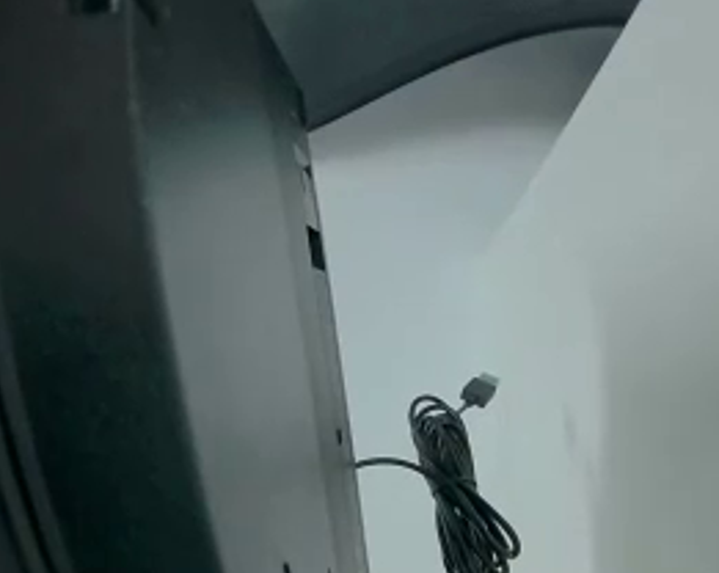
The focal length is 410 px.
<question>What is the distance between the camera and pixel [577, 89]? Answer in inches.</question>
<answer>21.3 inches</answer>
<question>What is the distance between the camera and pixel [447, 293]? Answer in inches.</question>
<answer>18.6 inches</answer>
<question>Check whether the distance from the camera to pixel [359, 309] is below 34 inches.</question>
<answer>yes</answer>
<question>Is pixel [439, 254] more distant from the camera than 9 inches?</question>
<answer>yes</answer>
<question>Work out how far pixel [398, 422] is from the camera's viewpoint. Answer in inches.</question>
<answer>17.1 inches</answer>
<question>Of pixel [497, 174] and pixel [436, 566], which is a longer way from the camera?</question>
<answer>pixel [497, 174]</answer>
